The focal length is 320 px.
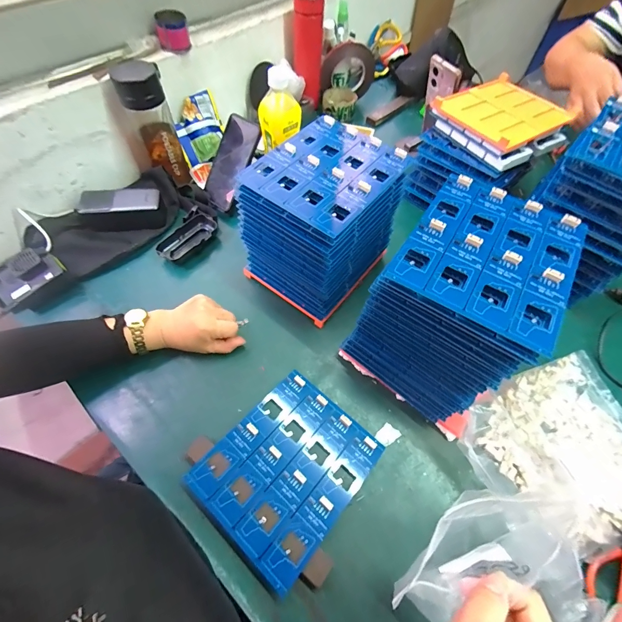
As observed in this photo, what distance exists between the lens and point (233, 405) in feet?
1.45

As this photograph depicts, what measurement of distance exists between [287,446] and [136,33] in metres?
0.75

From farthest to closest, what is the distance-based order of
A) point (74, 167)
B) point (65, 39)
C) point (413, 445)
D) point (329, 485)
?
point (74, 167), point (65, 39), point (413, 445), point (329, 485)

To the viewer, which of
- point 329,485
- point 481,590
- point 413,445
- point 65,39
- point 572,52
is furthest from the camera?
point 572,52

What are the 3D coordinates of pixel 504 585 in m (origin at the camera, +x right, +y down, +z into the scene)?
(0.141, 0.201, 0.236)

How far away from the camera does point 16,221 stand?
1.807ft

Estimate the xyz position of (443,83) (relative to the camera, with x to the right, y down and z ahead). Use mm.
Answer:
(271, -468, 664)

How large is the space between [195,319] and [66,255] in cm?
31.0

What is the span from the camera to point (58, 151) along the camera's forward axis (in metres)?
0.55

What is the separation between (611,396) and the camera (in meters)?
0.45

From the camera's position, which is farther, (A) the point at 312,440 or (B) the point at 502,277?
(A) the point at 312,440

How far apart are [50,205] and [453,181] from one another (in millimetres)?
674

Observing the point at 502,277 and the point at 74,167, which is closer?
the point at 502,277

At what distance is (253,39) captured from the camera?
66.0cm

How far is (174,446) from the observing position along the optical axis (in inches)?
16.25

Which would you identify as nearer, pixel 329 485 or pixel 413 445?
pixel 329 485

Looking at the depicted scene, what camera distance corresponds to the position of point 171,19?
55.3 centimetres

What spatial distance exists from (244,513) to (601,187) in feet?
2.03

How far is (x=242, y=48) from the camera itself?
65.2 centimetres

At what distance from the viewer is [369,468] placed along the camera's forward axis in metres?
0.40

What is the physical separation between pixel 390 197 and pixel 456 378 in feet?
0.85

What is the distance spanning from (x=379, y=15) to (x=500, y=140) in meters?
0.77

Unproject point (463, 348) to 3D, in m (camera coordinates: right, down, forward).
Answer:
(0.158, 0.038, 0.335)
